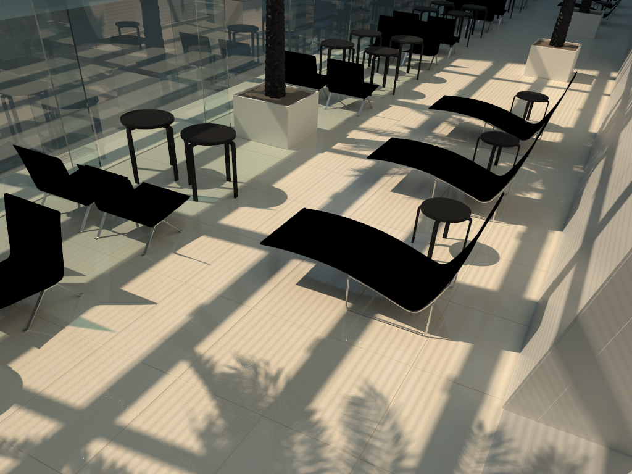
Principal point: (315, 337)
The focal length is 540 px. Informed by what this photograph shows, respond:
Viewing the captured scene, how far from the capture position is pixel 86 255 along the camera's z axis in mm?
5812

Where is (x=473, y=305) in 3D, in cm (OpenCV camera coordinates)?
(159, -32, 544)

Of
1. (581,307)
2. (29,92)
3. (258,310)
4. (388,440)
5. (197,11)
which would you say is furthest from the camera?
(197,11)

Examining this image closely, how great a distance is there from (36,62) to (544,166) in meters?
7.15

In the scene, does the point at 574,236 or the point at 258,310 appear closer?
the point at 258,310

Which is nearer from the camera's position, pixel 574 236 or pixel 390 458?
pixel 390 458

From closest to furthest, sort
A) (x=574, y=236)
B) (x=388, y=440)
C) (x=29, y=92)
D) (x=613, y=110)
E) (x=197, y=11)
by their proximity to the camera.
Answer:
1. (x=388, y=440)
2. (x=574, y=236)
3. (x=29, y=92)
4. (x=197, y=11)
5. (x=613, y=110)

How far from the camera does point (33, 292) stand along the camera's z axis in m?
4.76

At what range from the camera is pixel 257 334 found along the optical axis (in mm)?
4920

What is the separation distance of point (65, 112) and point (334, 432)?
17.4 ft

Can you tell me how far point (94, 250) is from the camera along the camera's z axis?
5.89 m

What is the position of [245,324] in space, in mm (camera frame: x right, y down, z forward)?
(-655, -120, 5030)

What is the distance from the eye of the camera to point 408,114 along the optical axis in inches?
397

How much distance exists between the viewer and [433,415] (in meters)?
4.26

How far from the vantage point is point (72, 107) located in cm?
644

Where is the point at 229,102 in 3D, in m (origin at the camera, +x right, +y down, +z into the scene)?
(-1.40, -3.80, 8.71)

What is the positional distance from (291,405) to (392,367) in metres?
0.98

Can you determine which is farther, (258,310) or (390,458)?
(258,310)

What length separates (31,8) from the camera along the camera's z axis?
586 centimetres

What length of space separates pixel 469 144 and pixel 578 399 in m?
6.26

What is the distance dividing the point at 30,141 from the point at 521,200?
630 centimetres

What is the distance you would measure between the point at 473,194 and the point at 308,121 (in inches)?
131

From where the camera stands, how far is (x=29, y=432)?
3.94 m
